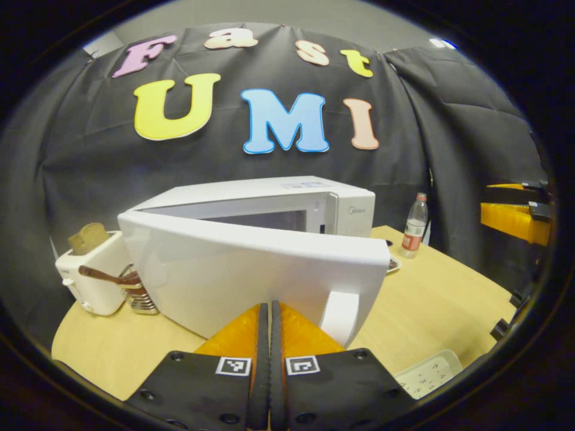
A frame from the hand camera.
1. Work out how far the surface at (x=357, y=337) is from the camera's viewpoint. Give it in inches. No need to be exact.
roughly 11 inches
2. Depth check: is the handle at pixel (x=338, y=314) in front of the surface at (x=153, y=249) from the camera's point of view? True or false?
true
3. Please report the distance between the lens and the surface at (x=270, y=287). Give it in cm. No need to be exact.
roughly 15 centimeters
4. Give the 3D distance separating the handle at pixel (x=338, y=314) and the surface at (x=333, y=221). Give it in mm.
roughly 215 millimeters
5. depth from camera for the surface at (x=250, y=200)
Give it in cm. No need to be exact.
roughly 28 centimeters
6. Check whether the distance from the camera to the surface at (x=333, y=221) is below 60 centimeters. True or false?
true
